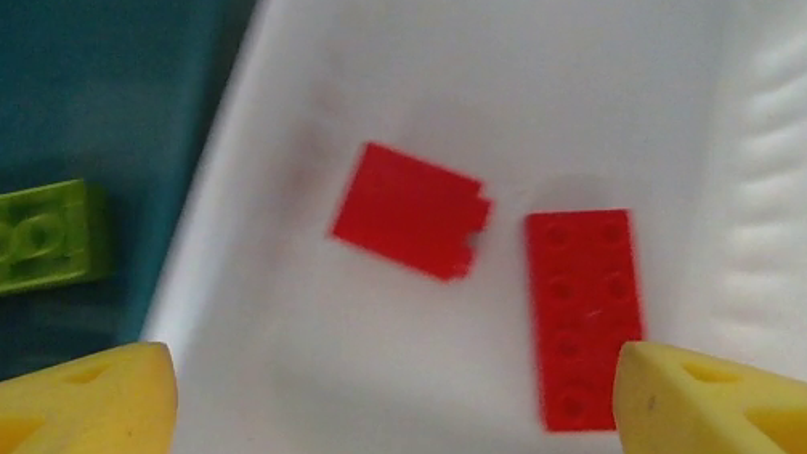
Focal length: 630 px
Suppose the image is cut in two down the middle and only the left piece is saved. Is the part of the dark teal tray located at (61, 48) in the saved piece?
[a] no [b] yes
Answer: b
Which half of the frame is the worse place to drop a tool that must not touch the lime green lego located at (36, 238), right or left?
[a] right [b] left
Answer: b
